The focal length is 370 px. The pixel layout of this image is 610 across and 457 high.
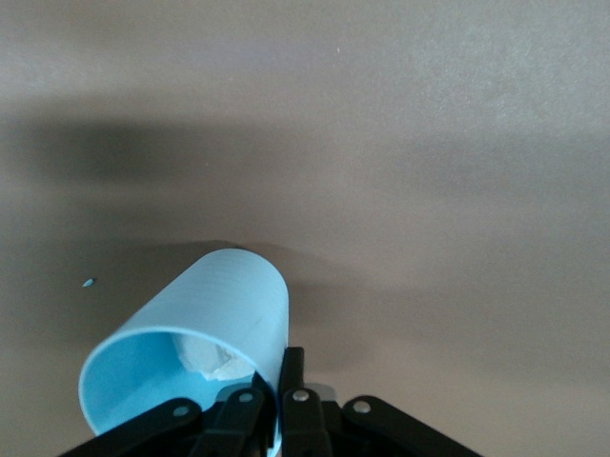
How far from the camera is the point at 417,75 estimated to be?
0.576 feet

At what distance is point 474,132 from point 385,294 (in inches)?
3.88

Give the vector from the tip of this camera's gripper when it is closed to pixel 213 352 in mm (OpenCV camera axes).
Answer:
(-37, 3, 23)

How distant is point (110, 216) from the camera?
206mm

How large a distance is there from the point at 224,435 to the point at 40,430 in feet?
0.843

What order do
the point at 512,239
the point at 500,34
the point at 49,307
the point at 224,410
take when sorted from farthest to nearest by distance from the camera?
the point at 49,307
the point at 512,239
the point at 500,34
the point at 224,410

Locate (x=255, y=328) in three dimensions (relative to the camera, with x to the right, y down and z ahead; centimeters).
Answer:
(-1.9, 3.7, 13.6)

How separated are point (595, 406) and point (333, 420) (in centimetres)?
21.4

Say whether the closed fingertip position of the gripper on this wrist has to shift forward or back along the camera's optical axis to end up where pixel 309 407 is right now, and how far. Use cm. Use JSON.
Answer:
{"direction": "back", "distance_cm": 5.4}

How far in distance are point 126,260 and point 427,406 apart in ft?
0.680

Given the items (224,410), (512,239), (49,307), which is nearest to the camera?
(224,410)

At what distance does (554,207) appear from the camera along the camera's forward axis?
0.191 m

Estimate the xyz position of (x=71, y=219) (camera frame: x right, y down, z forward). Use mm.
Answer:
(-135, -6, 208)

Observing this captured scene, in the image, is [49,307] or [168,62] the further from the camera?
[49,307]

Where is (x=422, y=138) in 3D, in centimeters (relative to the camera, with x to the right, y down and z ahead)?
(5.8, -4.6, 18.5)

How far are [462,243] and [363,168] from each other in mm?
69

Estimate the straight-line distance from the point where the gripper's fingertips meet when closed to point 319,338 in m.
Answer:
0.063

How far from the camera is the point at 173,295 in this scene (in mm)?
140

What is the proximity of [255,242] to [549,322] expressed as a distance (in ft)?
0.577

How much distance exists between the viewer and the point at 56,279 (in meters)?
0.222

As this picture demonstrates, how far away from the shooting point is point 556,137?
0.593ft

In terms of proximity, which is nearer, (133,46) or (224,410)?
(224,410)

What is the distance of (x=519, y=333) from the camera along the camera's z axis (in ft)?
0.707

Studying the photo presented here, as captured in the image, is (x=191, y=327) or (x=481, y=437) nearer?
(x=191, y=327)

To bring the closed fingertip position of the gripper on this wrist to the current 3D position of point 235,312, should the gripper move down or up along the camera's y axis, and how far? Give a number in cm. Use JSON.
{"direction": "up", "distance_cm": 2.9}

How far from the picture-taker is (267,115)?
0.609 feet

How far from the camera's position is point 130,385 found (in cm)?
15.0
